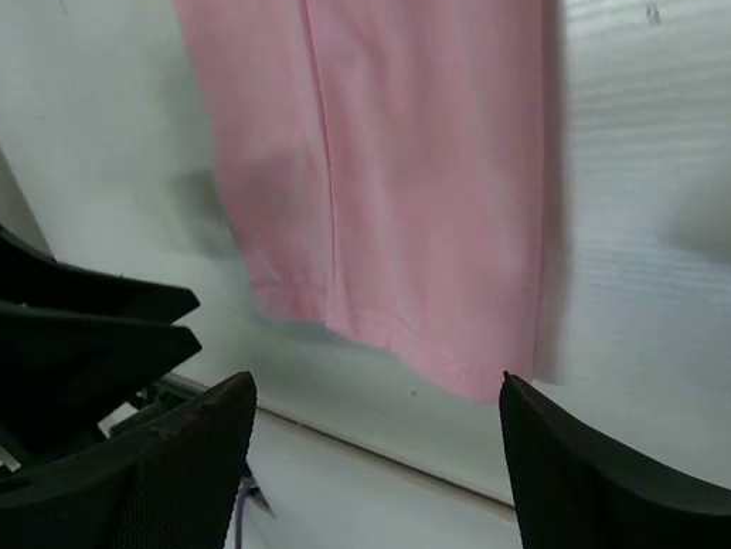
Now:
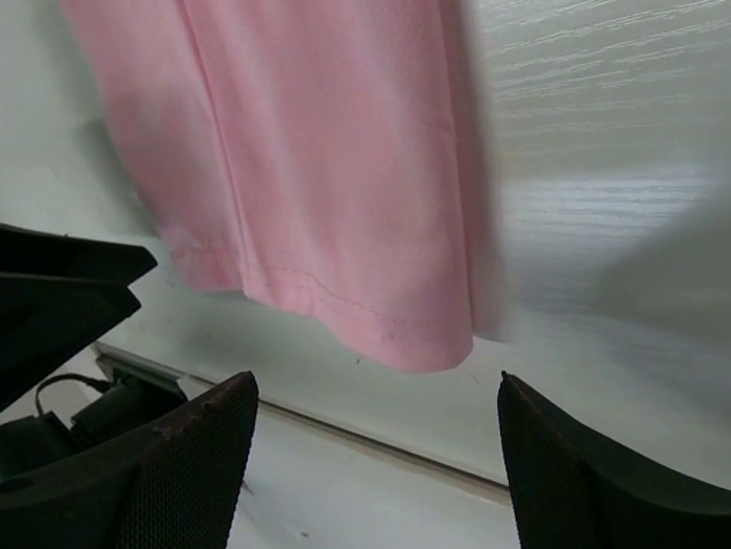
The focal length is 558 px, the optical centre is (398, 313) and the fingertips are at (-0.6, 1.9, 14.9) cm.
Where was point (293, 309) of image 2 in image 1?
[371, 342]
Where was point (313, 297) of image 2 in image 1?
[392, 331]
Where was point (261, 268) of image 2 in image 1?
[347, 305]
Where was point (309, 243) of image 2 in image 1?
[395, 285]
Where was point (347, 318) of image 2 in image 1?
[425, 351]
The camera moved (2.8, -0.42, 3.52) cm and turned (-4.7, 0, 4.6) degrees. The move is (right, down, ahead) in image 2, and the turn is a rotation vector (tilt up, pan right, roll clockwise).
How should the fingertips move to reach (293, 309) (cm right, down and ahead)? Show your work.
In image 1: (371, 342)
Lens distortion: small
With the camera's turn undone = (371, 342) rotated by (4.7, 0, -4.6) degrees = (372, 298)
Parallax in x = 372 − 293 = 79 px
Pixels from centre = 372 − 398 = -26 px
Depth = (focal length × move right − pixels from centre × move ahead) / parallax = (558 × 2.8 − (-26) × 3.52) / 79 = (1562.4 − (-91.52)) / 79 = 1653.92 / 79 = 20.9 cm
Right of the camera = (x − centre x) × depth / focal length = (293 − 398) × 20.9 / 558 = -3.9 cm
Down from the camera = (y − centre y) × depth / focal length = (309 − 313) × 20.9 / 558 = -0.1 cm
From the fingertips = (right, down, depth) − fingertips = (-3.9, -0.1, 20.9) − (-0.6, 1.9, 14.9) = (-3.3, -2.0, 6.0) cm
Between the fingers? no
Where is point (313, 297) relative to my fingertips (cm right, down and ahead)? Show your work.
In image 1: (392, 331)
Lens distortion: small
With the camera's turn undone = (392, 331) rotated by (4.7, 0, -4.6) degrees = (392, 286)
Parallax in x = 392 − 313 = 79 px
Pixels from centre = 392 − 398 = -6 px
Depth = (focal length × move right − pixels from centre × move ahead) / parallax = (558 × 2.8 − (-6) × 3.52) / 79 = (1562.4 − (-21.12)) / 79 = 1583.52 / 79 = 20.0 cm
Right of the camera = (x − centre x) × depth / focal length = (313 − 398) × 20.0 / 558 = -3.0 cm
Down from the camera = (y − centre y) × depth / focal length = (297 − 313) × 20.0 / 558 = -0.6 cm
From the fingertips = (right, down, depth) − fingertips = (-3.0, -0.6, 20.0) − (-0.6, 1.9, 14.9) = (-2.4, -2.5, 5.1) cm
Between the fingers? no
